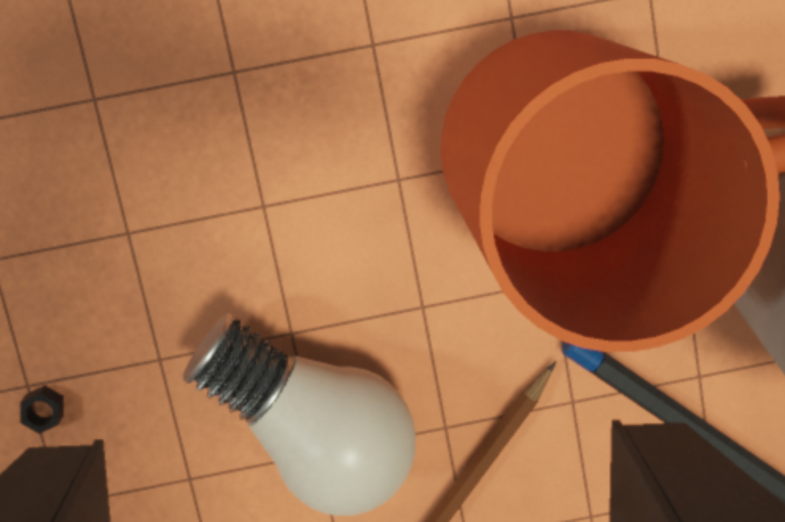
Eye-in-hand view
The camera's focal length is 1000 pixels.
The pencil located at <468, 478> is located 9.5 in from the end effector's fingertips.
Looking down the gripper's axis, the fingertips are behind the pencil located at <679, 411> by 8.1 in.
Along where the gripper points, the separation between its tips and the bulb located at <311, 419> is 6.8 in.
Measured from the camera, the mug located at <621, 185> is 13.1 in away.
For the fingertips to be even with the spot at <69, 355>, the arm must advance 8.2 in.
The nut located at <35, 419> sits 9.8 in from the gripper's fingertips.
To grasp the bulb located at <311, 419>, the jaws have to slide left.
The lateral offset of the mug located at <621, 185> from the gripper fingertips is 3.5 in right.
